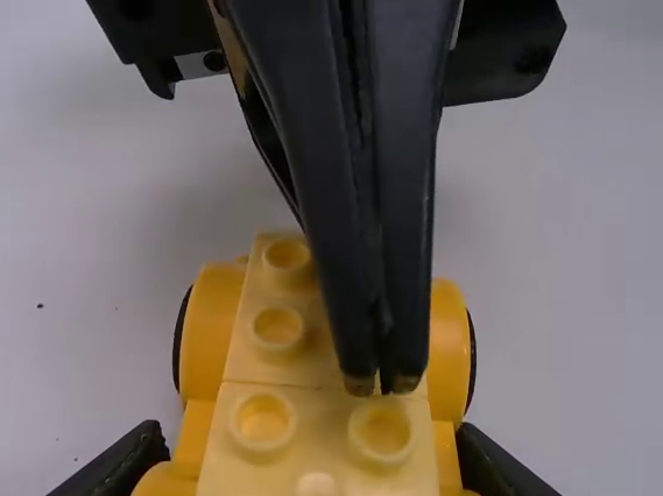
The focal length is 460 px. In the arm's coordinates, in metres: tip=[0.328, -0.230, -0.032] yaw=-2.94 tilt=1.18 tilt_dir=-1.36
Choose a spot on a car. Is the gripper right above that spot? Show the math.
Car: at (316, 425)
Where the gripper would land: (302, 448)
Error right in the image ≈ 0.002 m
Error up in the image ≈ -0.010 m (measured in the arm's xy plane; from this camera angle, the point appears above the landing spot)
Image right, in the arm's axes = (cos(yaw), sin(yaw)) = (cos(-2.94), sin(-2.94)) = (-0.980, -0.200)
Image up, in the arm's axes = (-sin(yaw), cos(yaw)) = (0.200, -0.980)
Move = error right · image right + error up · image up = 0.002 · (-0.980, -0.200) + (-0.010) · (0.200, -0.980) = (-0.004, 0.009) m
New position = tip + move = (0.328, -0.230) + (-0.004, 0.009) = (0.324, -0.221) m
Distance to move = √((-0.004)² + 0.009²) = 0.010 m
Lined up (within 0.02 m)? 0.010 < 0.02, so yes
